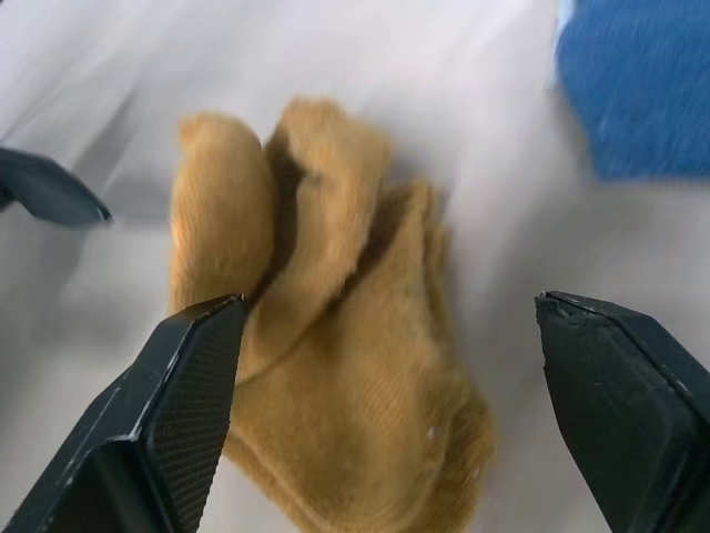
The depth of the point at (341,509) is 4 inches.
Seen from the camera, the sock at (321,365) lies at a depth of 4 inches.
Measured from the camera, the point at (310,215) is 5 inches away.
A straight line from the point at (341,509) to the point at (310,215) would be 3 inches long.
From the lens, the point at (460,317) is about 5 inches away.
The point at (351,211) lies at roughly 4 inches from the camera.
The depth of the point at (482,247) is 5 inches.
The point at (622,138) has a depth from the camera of 5 inches.
